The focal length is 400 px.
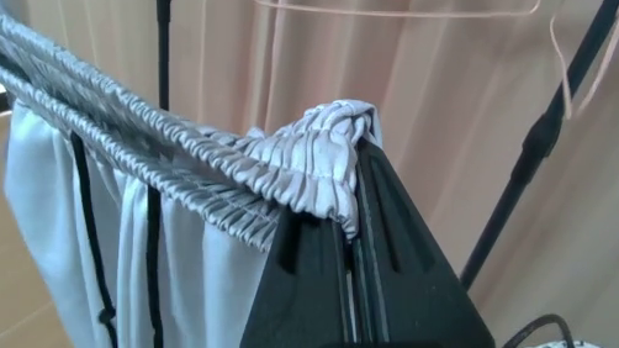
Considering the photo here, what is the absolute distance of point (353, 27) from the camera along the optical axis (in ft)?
2.768

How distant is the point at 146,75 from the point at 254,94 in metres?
0.439

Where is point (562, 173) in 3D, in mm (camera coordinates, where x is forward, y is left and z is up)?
(759, -483, 1)

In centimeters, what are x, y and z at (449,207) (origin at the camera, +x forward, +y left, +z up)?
(93.3, -32.6, -7.9)

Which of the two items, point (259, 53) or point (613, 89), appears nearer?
point (613, 89)

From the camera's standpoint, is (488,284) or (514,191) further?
(488,284)

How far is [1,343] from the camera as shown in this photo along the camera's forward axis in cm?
99.7

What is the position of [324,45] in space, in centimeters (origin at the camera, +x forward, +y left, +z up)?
(91.2, -3.6, 29.4)

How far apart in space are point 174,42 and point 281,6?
406mm

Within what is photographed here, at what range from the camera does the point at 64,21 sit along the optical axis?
1361 mm

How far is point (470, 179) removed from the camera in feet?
2.857

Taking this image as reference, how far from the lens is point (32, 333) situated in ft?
3.370

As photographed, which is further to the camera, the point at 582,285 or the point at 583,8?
the point at 582,285

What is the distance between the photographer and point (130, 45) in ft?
4.110

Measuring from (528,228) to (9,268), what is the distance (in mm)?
1384

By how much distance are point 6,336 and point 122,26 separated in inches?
35.94

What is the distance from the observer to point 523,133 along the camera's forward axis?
76.6 centimetres

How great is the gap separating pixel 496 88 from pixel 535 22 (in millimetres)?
131

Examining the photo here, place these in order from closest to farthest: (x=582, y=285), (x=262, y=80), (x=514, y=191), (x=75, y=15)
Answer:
(x=514, y=191) → (x=582, y=285) → (x=262, y=80) → (x=75, y=15)

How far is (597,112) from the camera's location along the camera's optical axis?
0.687 metres

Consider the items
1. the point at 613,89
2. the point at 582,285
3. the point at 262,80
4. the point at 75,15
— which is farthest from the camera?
the point at 75,15

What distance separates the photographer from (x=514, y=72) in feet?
2.409

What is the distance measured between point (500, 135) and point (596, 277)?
350 millimetres
